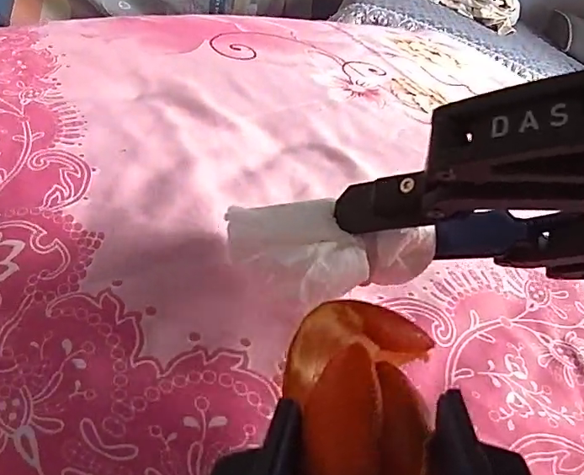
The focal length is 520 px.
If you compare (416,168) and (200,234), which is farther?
(416,168)

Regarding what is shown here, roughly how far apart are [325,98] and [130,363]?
0.850 ft

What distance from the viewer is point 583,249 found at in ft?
0.55

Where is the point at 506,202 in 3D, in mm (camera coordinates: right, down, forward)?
(60, -11, 138)

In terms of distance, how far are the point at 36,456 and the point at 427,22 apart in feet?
4.18

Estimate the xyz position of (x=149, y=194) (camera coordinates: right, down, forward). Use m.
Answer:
(-0.067, -0.021, 0.237)

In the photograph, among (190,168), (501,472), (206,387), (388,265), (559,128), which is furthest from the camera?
(190,168)

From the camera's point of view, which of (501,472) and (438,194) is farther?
(438,194)

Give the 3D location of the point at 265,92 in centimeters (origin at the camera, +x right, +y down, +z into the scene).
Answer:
(-2.0, -10.2, 35.7)

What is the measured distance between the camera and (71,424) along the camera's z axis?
0.14 metres

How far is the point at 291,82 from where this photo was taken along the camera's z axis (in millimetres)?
378

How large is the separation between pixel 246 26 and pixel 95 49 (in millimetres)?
156

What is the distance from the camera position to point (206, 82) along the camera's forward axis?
1.147 feet

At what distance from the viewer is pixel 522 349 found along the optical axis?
223 mm

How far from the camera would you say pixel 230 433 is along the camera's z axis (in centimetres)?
15.7

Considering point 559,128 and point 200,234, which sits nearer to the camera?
point 559,128

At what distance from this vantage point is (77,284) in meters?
0.19

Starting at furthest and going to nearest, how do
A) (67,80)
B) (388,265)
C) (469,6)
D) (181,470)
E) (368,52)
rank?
(469,6) > (368,52) > (67,80) > (388,265) > (181,470)

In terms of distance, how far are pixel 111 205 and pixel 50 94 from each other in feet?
0.41

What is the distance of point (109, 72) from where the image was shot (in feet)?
1.08

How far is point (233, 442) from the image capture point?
0.507 feet

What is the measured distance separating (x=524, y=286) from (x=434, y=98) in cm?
22.5
